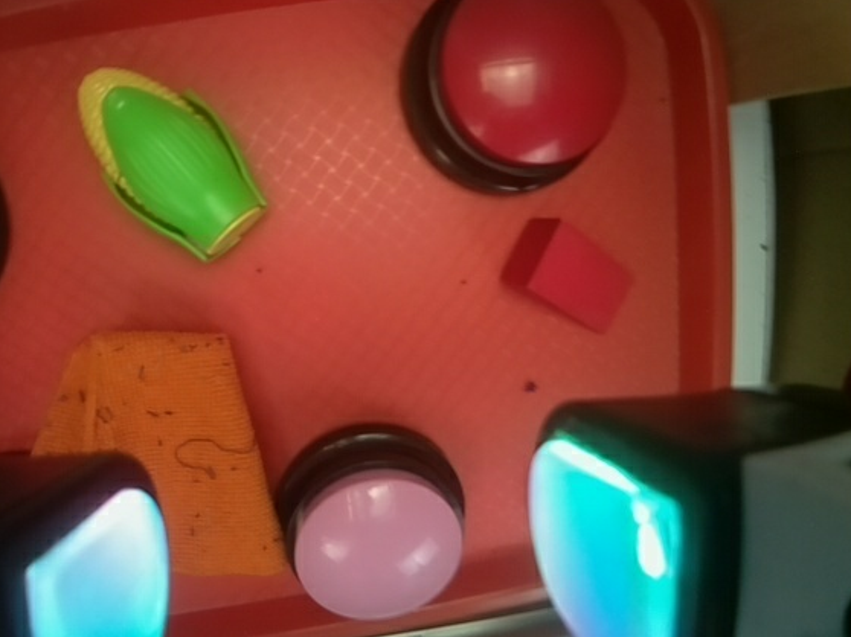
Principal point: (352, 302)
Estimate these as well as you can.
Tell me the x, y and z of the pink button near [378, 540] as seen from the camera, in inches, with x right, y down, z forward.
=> (0.4, 3.7, 7.7)
